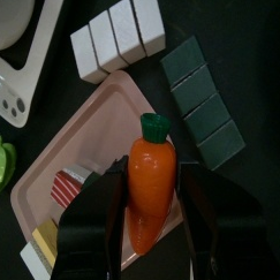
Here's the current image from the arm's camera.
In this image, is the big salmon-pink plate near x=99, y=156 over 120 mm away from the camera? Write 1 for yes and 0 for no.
1

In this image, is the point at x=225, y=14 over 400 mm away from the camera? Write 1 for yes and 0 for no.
0

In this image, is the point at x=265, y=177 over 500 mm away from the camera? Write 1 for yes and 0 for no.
0

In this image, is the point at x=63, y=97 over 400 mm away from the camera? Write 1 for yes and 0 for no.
0

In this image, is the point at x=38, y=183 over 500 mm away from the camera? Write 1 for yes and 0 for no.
0

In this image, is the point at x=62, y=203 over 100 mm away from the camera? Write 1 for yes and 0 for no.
1

